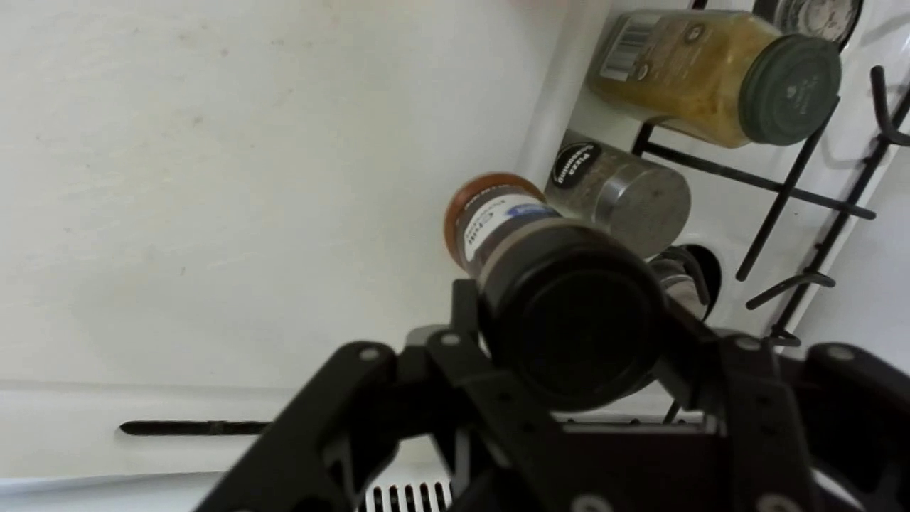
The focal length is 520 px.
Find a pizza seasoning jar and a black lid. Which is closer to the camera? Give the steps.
Pizza seasoning jar: at (611, 188), depth ≈ 23.4 cm
Black lid: at (579, 355), depth ≈ 13.7 cm
Depths: 13.7 < 23.4
Closer to the camera: black lid
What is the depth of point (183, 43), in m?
0.191
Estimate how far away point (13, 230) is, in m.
0.199
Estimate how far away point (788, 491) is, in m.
0.072
